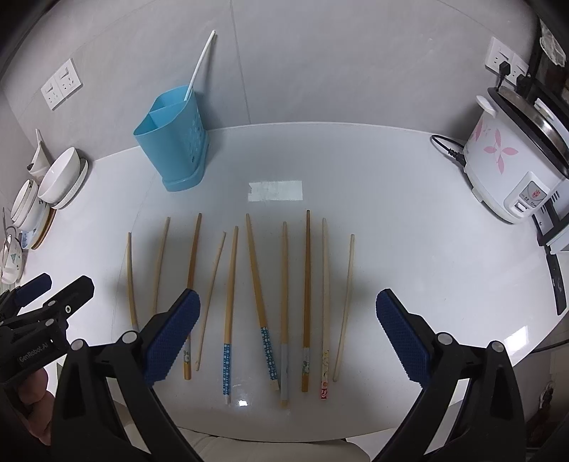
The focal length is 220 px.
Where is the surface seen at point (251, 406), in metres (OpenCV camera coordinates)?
(-0.044, 0.201, 0.189)

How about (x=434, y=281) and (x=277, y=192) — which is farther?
(x=277, y=192)

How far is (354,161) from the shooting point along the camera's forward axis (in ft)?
1.209

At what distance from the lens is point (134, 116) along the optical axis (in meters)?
0.356

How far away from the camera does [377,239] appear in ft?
0.958

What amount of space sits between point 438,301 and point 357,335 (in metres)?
0.129

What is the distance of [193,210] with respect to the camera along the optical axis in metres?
0.325

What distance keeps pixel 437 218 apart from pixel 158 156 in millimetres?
459

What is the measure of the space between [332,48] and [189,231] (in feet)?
1.294

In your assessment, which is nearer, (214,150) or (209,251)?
(209,251)

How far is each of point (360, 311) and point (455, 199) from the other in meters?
0.289

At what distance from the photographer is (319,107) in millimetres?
395

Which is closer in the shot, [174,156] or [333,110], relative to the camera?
[174,156]

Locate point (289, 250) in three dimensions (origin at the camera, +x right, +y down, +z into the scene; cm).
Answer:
(0.0, 2.5, 28.8)

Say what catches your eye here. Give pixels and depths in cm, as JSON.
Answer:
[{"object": "blue two-compartment holder", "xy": [174, 139], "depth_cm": 26.5}]

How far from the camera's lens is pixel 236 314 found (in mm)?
247

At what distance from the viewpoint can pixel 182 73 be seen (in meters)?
0.300

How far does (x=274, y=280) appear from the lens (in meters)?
0.267
